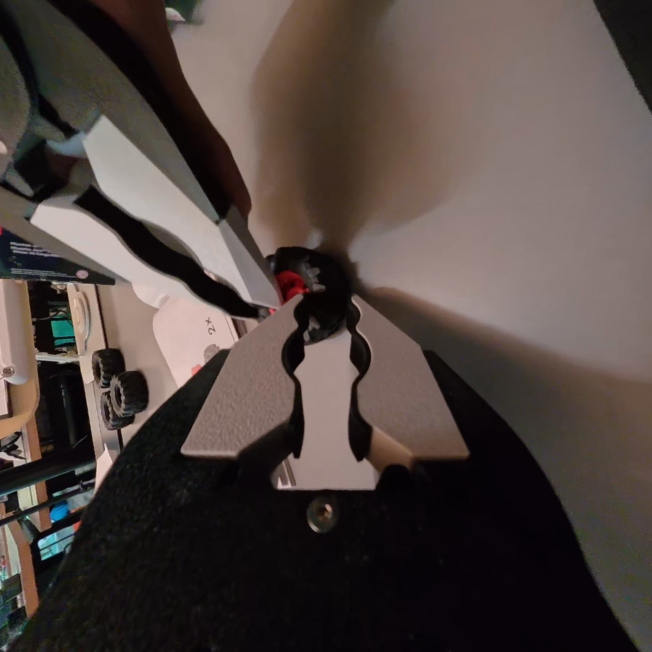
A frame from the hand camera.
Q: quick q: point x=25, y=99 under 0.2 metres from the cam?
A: Yes
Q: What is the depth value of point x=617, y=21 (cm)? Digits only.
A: 8.7
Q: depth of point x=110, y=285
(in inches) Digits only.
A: 15.8
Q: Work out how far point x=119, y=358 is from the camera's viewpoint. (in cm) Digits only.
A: 38.5
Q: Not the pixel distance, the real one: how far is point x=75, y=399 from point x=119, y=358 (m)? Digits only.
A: 1.565
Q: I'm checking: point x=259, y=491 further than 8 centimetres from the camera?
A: No
